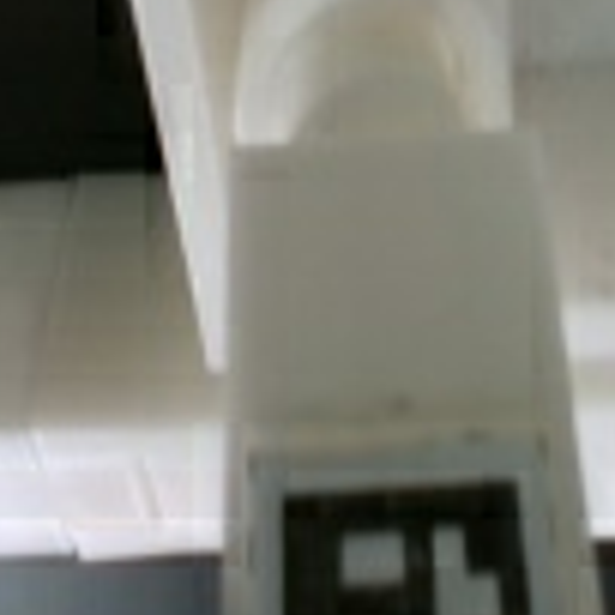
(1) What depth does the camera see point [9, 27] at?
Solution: 0.152 m.
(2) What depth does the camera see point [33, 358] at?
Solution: 0.153 m.
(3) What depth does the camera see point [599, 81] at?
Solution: 0.143 m.
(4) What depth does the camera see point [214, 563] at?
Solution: 0.222 m.
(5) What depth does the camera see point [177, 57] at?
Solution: 0.110 m.
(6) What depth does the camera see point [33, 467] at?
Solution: 0.152 m.
